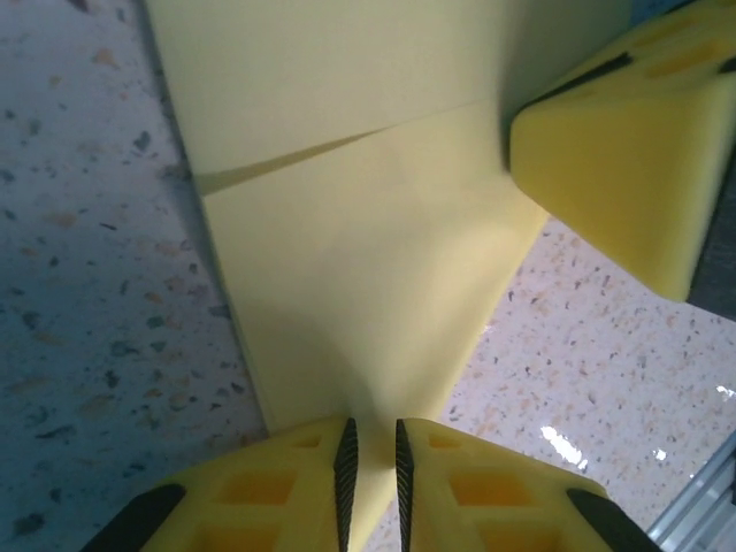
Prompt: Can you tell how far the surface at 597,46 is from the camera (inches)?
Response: 3.8

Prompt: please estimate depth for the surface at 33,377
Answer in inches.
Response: 2.4

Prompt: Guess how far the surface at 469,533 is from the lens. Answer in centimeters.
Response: 5.4

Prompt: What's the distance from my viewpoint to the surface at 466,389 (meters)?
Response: 0.108

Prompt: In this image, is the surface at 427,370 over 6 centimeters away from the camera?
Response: yes

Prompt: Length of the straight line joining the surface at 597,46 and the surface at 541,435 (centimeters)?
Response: 10.3

